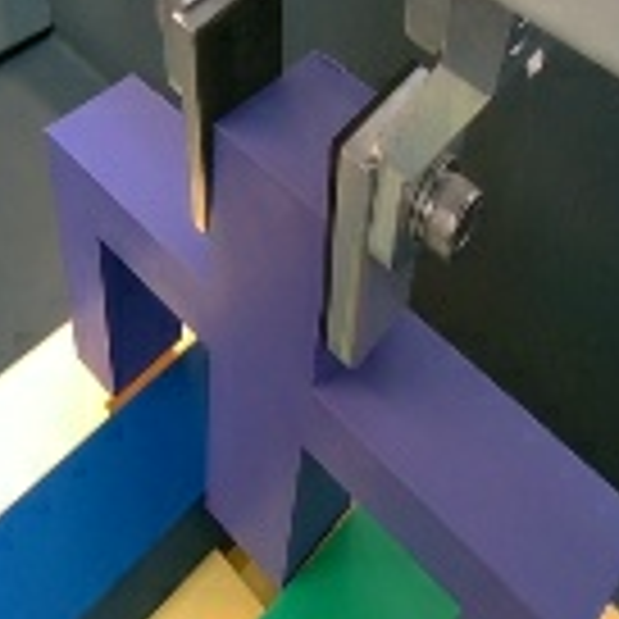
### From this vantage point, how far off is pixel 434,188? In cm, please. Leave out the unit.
11.7

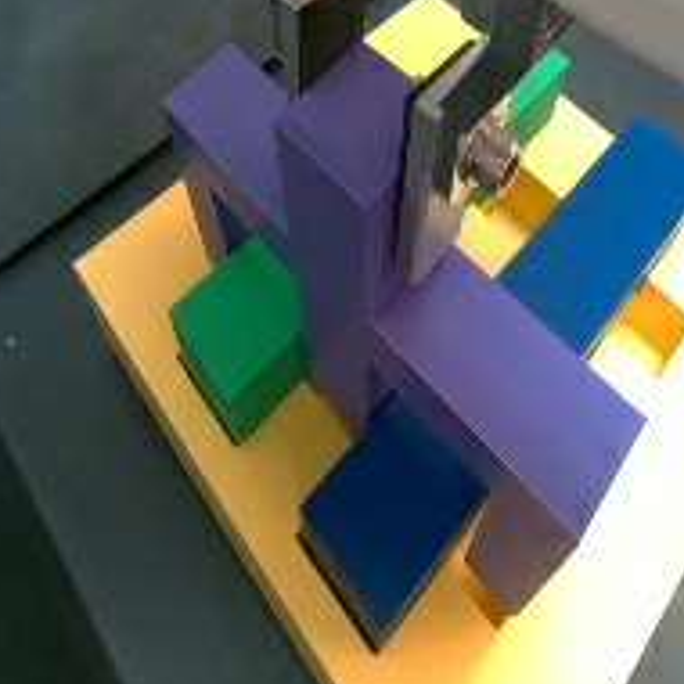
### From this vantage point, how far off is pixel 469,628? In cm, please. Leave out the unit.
18.7

